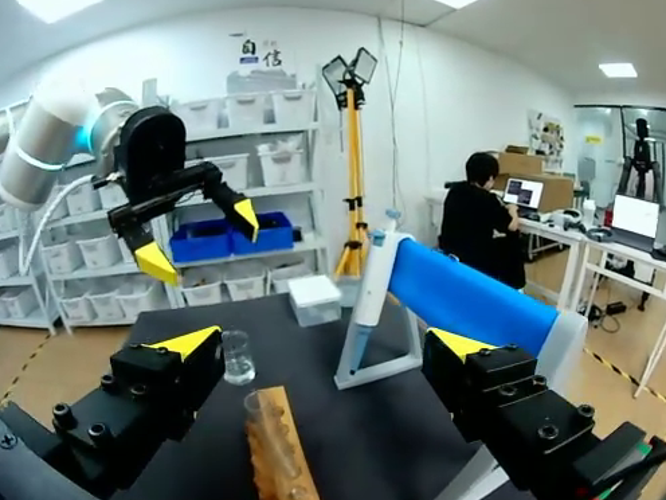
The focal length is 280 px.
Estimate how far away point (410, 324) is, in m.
0.432
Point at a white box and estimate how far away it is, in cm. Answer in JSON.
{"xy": [314, 297], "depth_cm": 62.6}
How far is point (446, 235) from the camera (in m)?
1.628
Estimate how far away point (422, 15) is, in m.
2.139
